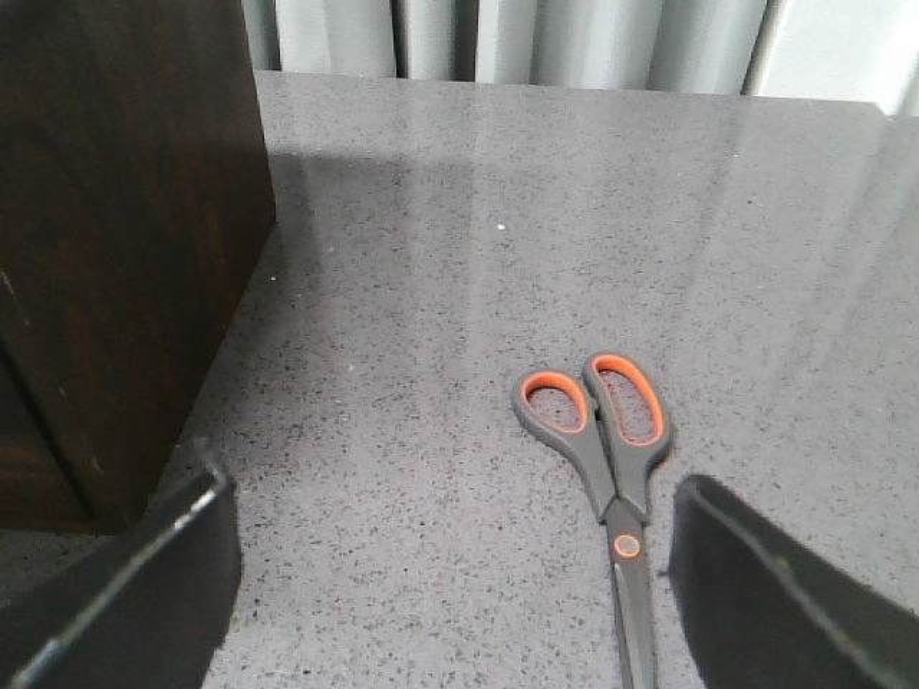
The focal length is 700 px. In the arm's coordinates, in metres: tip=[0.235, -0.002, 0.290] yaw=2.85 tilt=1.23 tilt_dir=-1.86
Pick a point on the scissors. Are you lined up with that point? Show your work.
Scissors: at (618, 481)
Where the gripper would land if lowered vertically: below the picture
Error right in the picture: about 0.067 m
Error up in the picture: about 0.134 m
Picture right, in the arm's axes = (cos(yaw), sin(yaw)) = (cos(2.85), sin(2.85)) = (-0.958, 0.287)
Picture up, in the arm's axes = (-sin(yaw), cos(yaw)) = (-0.287, -0.958)
Move = error right * picture right + error up * picture up = 0.067 * (-0.958, 0.287) + 0.134 * (-0.287, -0.958) = (-0.103, -0.109) m
Target = tip + move = (0.235, -0.002) + (-0.103, -0.109) = (0.132, -0.111) m
Distance to move = sqrt((-0.103)^2 + (-0.109)^2) = 0.150 m
Lined up (within 0.02 m)? 0.150 >= 0.02, so no
